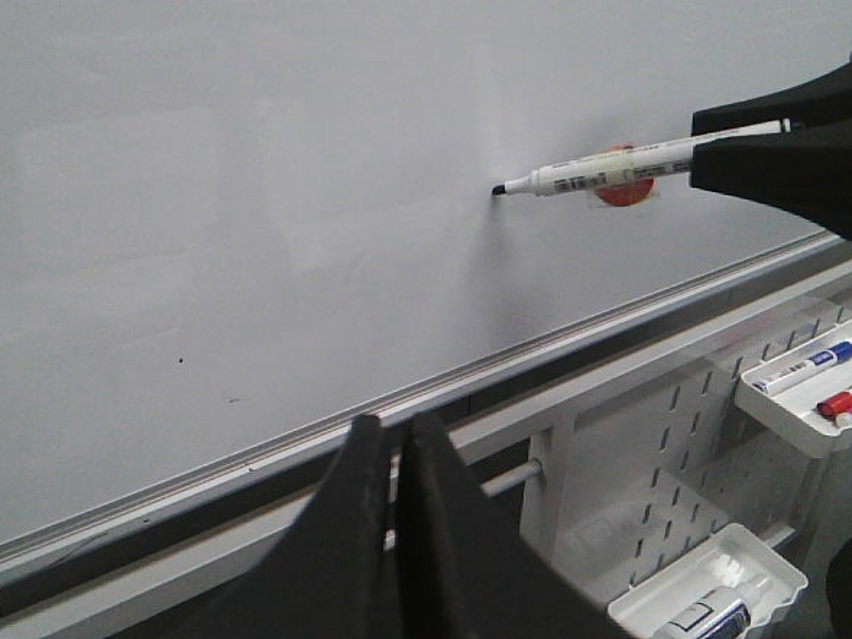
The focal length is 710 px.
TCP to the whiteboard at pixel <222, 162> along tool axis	17 cm.
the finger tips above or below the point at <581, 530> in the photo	Above.
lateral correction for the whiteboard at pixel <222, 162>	Left.
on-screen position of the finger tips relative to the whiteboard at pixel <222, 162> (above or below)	Below.
